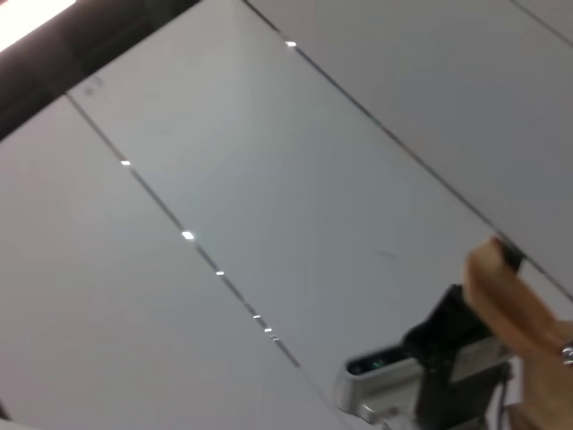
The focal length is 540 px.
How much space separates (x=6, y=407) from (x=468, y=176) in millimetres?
859

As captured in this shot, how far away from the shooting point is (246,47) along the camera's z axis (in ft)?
3.493

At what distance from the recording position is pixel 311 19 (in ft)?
3.381

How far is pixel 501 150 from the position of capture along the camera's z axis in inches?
34.45

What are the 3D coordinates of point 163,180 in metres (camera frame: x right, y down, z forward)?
(-0.237, -0.066, 0.997)

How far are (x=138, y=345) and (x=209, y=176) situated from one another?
12.55 inches

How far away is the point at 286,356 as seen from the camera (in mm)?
895

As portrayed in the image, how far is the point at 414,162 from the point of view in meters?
0.973

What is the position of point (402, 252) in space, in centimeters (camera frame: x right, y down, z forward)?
(18.8, 6.2, 93.0)

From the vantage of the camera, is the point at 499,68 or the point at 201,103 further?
the point at 201,103

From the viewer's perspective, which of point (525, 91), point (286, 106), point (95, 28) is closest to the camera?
point (525, 91)

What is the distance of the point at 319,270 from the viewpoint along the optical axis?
930mm

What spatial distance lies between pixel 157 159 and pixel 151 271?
211mm

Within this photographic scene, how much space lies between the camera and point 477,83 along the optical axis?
34.29 inches

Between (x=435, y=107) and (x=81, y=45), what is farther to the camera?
(x=81, y=45)

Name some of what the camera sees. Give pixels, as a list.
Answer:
- fabric (501, 300)

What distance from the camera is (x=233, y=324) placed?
91.4 cm

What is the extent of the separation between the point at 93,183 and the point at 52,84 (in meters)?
1.128
